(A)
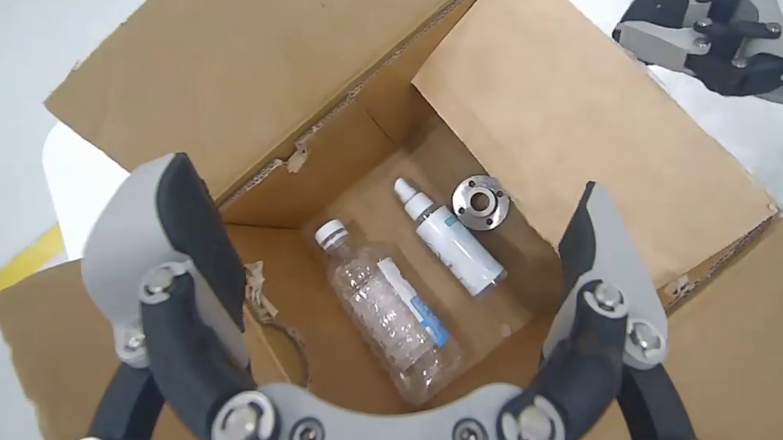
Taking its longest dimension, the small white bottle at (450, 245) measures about 13.7 centimeters.
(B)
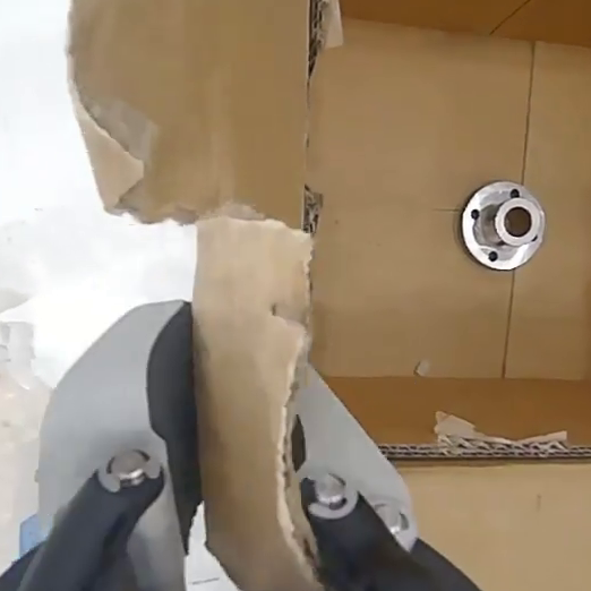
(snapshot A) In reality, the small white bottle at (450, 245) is 3.8 centimeters wide.
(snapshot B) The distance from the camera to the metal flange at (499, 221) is 33.5 centimeters.
